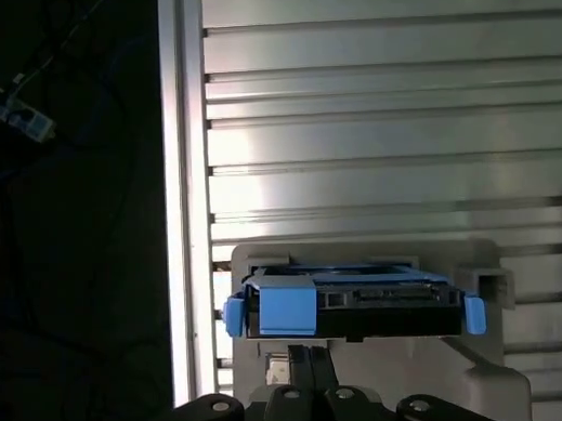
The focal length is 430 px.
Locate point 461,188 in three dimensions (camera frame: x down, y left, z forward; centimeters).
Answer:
(-1.8, -15.1, 35.5)

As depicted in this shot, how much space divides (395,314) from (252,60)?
251 millimetres

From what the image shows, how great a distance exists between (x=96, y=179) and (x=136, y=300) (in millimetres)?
357

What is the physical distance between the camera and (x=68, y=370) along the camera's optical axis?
46.91 inches

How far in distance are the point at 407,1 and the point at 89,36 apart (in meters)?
1.120

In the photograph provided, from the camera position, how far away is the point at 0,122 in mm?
1191

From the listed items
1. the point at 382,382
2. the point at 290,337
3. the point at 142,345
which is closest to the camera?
the point at 290,337

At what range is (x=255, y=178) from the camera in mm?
359

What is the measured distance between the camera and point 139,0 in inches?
47.68

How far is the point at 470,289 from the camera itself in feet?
1.024

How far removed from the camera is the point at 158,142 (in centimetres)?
120.2

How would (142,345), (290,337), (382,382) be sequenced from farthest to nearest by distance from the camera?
(142,345)
(382,382)
(290,337)

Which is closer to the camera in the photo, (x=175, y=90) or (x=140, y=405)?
(x=175, y=90)

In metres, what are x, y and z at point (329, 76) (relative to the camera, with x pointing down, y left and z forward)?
(-0.114, -0.041, 0.360)

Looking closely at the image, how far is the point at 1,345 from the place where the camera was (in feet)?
3.906

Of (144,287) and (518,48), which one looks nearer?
(518,48)

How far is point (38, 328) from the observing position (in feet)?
3.908

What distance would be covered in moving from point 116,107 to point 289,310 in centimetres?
116.1

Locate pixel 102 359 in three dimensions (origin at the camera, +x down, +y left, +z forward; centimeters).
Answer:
(41.4, 49.5, 119.1)

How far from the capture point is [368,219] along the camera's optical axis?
35.6cm

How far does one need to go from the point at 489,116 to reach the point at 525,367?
0.688 feet

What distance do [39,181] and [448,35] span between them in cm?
117.5
